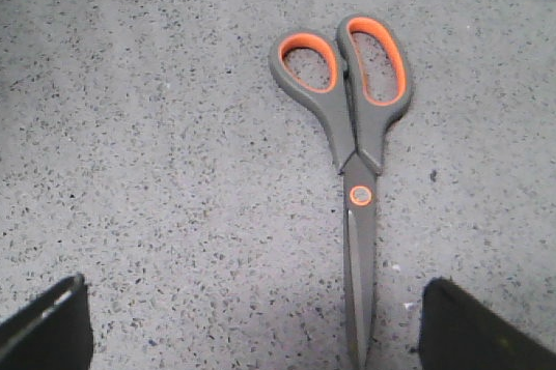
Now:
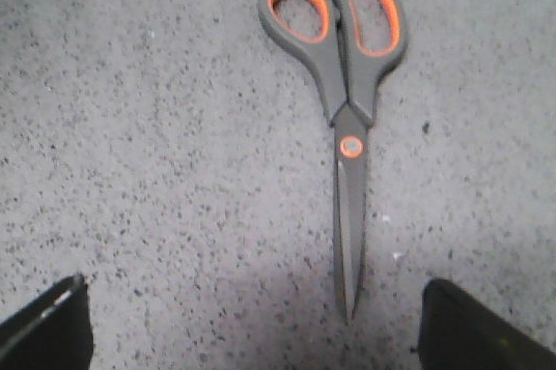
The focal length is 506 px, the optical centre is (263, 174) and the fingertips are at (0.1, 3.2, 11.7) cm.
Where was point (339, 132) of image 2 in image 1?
[349, 180]
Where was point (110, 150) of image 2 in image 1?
[127, 199]
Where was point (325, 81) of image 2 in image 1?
[334, 130]
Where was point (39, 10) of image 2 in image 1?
[61, 63]
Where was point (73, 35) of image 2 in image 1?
[92, 87]
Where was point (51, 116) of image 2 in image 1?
[71, 166]
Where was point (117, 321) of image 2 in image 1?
out of view
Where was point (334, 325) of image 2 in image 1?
out of view
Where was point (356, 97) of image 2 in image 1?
[364, 146]
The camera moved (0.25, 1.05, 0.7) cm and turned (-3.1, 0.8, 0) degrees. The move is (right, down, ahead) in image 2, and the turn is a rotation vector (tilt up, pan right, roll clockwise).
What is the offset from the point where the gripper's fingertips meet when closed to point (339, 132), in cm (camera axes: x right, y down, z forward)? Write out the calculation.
Match in image 1: (349, 180)
Lens distortion: small
Corrected for the turn = (349, 180) rotated by (3.1, -0.8, 0) degrees = (342, 153)
Disparity in y = 153 - 132 = 21 px
Pixels from centre = 153 - 174 = -21 px
Depth = (focal length * move down - pixels from centre * move ahead) / disparity = (506 * 1.05 - (-21) * 0.7) / 21 = (531.3 - (-14.7)) / 21 = 546 / 21 = 26.0 cm
Right of the camera = (x - centre x) * depth / focal length = (339 - 263) * 26.0 / 506 = 3.9 cm
Down from the camera = (y - centre y) * depth / focal length = (132 - 174) * 26.0 / 506 = -2.2 cm
From the fingertips = (right, down, depth) - fingertips = (3.9, -2.2, 26.0) - (0.1, 3.2, 11.7) = (3.8, -5.4, 14.3) cm
Between the fingers? no
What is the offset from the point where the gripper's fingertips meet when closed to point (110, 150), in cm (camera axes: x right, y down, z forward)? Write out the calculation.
Match in image 1: (127, 199)
Lens distortion: small
Corrected for the turn = (127, 199) rotated by (3.1, -0.8, 0) degrees = (120, 172)
Disparity in y = 172 - 150 = 22 px
Pixels from centre = 172 - 174 = -2 px
Depth = (focal length * move down - pixels from centre * move ahead) / disparity = (506 * 1.05 - (-2) * 0.7) / 22 = (531.3 - (-1.4)) / 22 = 532.7 / 22 = 24.2 cm
Right of the camera = (x - centre x) * depth / focal length = (110 - 263) * 24.2 / 506 = -7.3 cm
Down from the camera = (y - centre y) * depth / focal length = (150 - 174) * 24.2 / 506 = -1.1 cm
From the fingertips = (right, down, depth) - fingertips = (-7.3, -1.1, 24.2) - (0.1, 3.2, 11.7) = (-7.4, -4.3, 12.5) cm
Between the fingers? no
